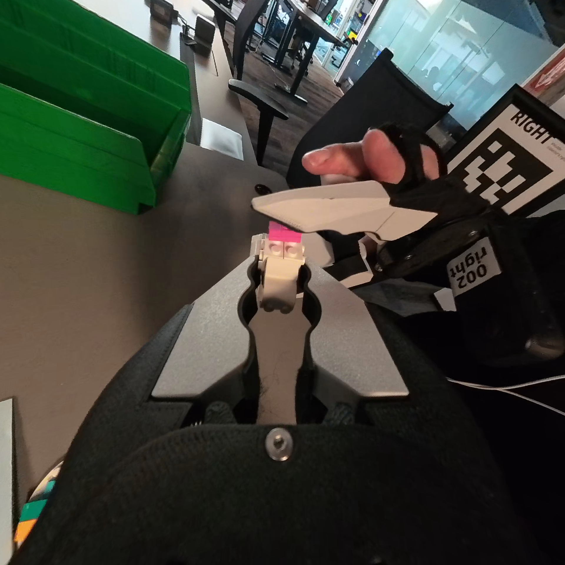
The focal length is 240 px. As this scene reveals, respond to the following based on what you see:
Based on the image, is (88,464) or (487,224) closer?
(88,464)

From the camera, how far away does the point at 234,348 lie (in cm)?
7.6

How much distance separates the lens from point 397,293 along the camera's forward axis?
190.4cm

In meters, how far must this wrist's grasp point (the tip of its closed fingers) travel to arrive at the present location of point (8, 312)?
0.217

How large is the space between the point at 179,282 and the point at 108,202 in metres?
0.119

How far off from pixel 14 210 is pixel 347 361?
1.064 feet

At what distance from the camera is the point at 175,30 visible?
0.934 m

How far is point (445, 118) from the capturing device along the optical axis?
10.971 ft

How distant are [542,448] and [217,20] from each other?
2199 millimetres

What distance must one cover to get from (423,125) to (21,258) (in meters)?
0.777

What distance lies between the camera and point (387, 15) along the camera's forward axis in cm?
451.6

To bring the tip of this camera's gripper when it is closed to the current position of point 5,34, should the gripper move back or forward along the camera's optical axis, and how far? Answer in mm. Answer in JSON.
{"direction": "forward", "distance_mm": 132}

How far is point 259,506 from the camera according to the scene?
0.042 m

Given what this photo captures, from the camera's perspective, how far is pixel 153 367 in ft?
0.230

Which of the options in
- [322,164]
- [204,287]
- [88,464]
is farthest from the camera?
[204,287]

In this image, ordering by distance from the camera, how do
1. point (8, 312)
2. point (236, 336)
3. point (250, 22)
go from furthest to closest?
1. point (250, 22)
2. point (8, 312)
3. point (236, 336)

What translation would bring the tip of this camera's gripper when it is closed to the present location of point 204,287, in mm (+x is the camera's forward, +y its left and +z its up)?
(121, 90, -21)

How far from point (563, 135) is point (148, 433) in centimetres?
82.2

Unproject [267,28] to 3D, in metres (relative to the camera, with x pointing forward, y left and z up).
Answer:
(4.117, 0.263, 4.419)

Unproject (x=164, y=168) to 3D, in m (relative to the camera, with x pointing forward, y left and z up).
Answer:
(0.273, 0.136, 0.131)

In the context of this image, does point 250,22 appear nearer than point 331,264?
No

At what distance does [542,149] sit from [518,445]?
0.640m

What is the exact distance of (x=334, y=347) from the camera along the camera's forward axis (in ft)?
0.253

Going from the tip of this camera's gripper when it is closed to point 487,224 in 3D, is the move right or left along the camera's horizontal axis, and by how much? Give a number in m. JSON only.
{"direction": "right", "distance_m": 0.136}

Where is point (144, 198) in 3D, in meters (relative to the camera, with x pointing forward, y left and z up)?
(0.255, 0.149, 0.091)

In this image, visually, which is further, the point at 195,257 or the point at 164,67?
the point at 164,67

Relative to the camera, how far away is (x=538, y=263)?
266mm
